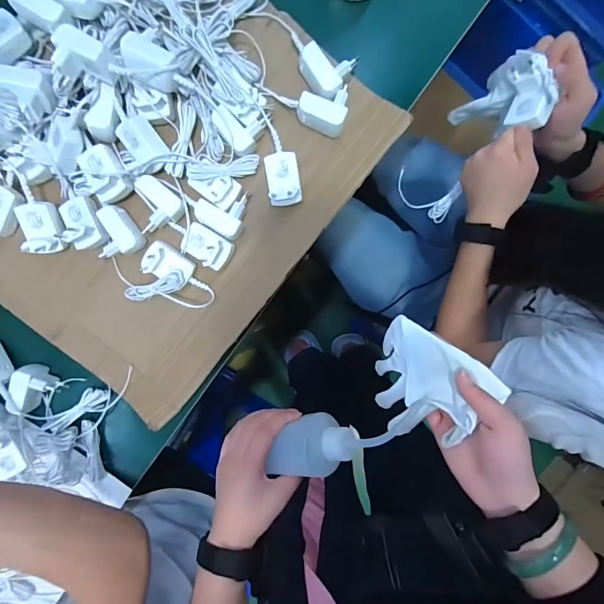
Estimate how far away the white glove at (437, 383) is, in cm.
36.5
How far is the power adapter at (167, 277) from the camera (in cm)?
47.8
